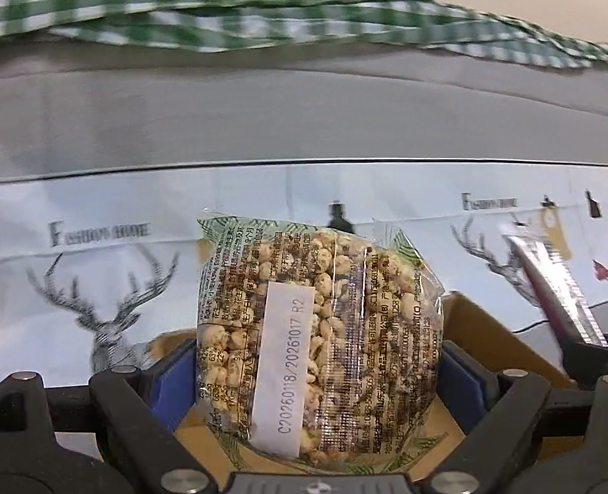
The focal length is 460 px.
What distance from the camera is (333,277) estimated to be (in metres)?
0.138

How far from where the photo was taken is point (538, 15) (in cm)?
88.8

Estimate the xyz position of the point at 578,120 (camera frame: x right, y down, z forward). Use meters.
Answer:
(0.604, -0.277, 0.855)

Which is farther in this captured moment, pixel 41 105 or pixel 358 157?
pixel 358 157

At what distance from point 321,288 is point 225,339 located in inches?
1.27

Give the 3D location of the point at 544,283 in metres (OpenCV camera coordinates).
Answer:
(0.119, 0.019, 0.205)

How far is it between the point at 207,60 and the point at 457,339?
0.434m

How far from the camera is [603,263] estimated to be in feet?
2.590

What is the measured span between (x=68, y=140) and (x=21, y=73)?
0.105 m

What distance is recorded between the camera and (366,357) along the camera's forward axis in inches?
5.09

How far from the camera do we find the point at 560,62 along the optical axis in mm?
803

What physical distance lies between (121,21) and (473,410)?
538mm

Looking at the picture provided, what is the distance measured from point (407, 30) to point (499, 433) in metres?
0.682

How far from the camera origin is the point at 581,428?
8.0cm

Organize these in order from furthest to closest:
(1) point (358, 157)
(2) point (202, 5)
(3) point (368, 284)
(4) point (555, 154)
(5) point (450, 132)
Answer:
(4) point (555, 154)
(5) point (450, 132)
(1) point (358, 157)
(2) point (202, 5)
(3) point (368, 284)

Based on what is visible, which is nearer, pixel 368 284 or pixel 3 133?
pixel 368 284

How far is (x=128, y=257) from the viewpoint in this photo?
53.9cm

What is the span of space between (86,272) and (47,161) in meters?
0.141

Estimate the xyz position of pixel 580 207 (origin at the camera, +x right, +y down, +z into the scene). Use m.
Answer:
(0.576, -0.081, 0.832)

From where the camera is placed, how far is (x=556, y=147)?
0.825m

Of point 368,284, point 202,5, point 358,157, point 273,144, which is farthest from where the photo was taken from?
point 358,157

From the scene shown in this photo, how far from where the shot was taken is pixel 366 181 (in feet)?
2.152

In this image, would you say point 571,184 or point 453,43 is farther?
point 571,184
